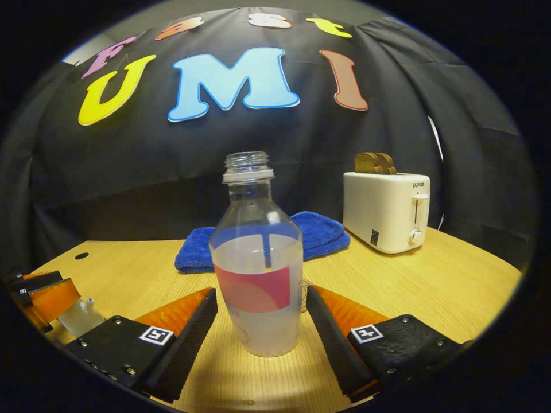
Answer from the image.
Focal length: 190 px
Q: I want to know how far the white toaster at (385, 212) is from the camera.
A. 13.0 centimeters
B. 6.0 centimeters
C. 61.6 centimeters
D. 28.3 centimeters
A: D
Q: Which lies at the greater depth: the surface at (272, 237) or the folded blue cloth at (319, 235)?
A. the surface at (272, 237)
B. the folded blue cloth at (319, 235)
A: B
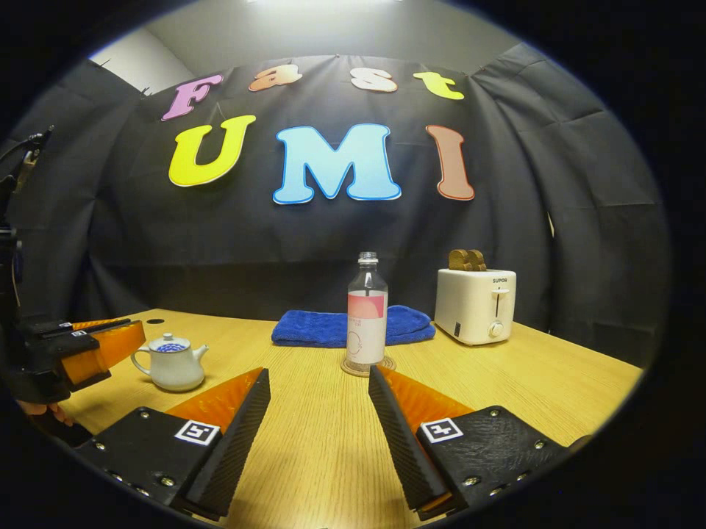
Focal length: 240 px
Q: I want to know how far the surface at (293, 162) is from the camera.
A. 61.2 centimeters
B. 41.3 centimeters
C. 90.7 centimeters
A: A
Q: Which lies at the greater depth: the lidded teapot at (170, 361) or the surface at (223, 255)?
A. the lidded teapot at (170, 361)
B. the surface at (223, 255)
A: B
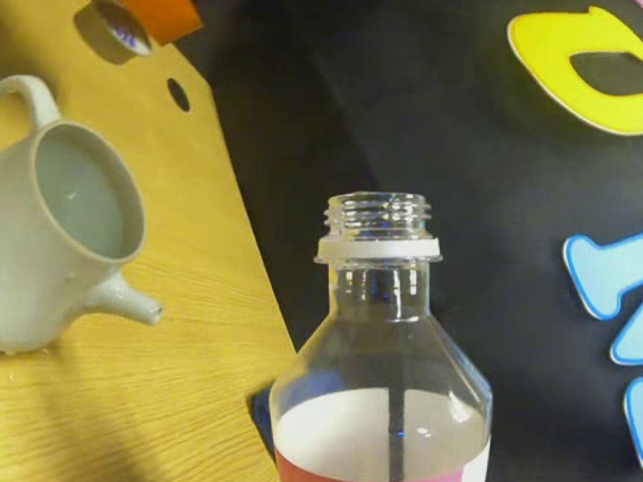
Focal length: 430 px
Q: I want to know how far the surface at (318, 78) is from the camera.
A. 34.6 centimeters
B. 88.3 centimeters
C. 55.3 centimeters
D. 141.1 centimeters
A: C
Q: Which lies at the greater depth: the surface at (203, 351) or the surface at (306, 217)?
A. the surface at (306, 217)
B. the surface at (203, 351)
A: A
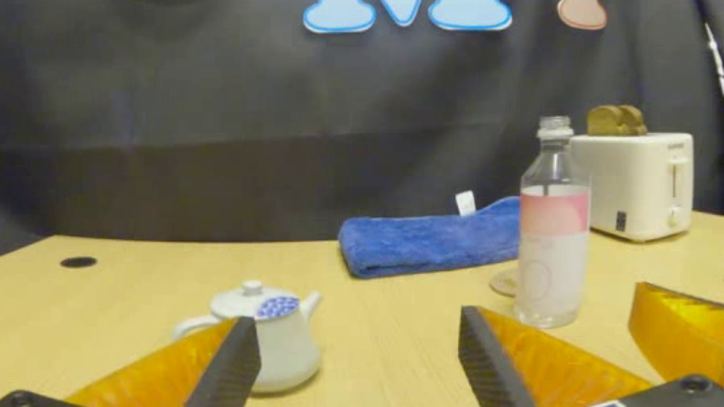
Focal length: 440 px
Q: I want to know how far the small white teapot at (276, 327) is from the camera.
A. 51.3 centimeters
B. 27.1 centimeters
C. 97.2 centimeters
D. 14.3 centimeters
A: B
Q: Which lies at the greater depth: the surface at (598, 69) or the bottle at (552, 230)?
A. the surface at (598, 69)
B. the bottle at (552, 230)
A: A
